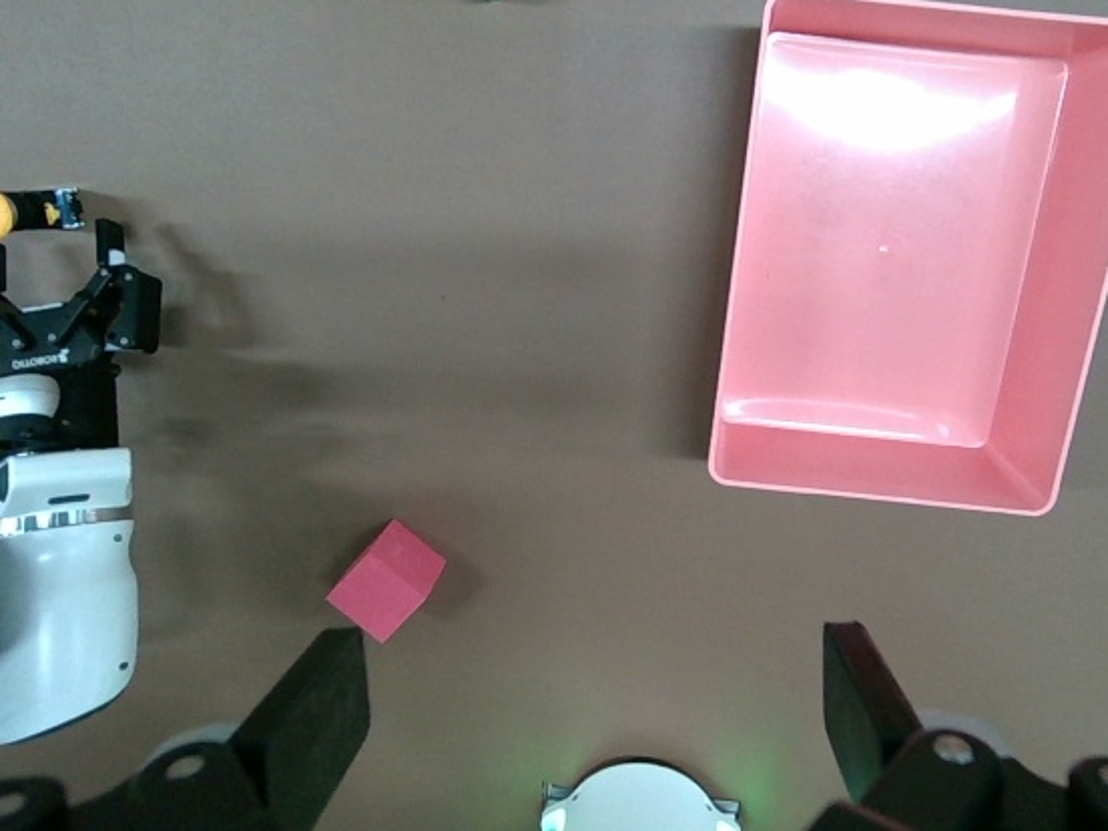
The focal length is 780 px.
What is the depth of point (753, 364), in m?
0.623
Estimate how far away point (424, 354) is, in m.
0.634
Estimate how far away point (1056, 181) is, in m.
0.561
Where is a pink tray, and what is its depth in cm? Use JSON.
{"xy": [944, 159], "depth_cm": 57.5}
